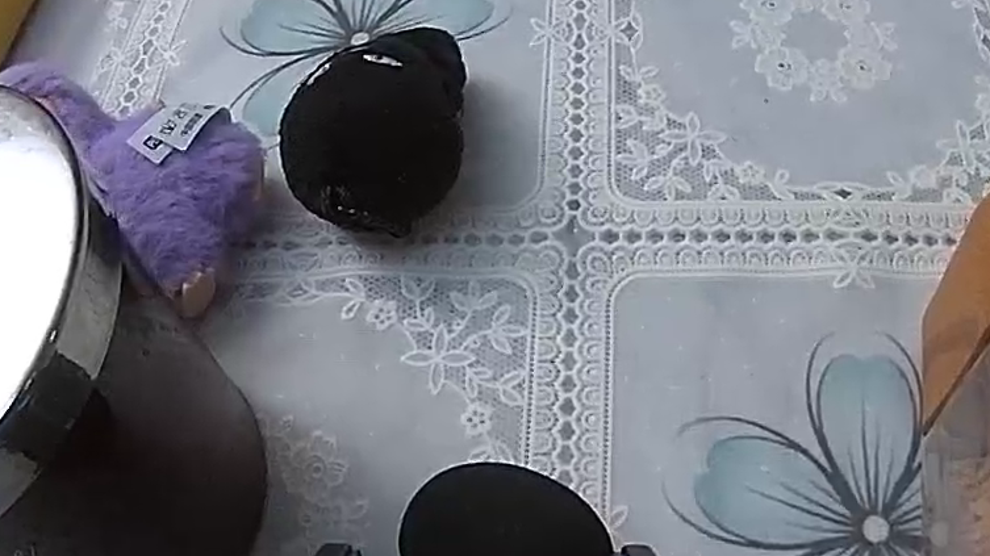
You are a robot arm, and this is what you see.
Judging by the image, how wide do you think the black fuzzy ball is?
3.9 cm.

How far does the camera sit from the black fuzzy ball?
20.2 cm.

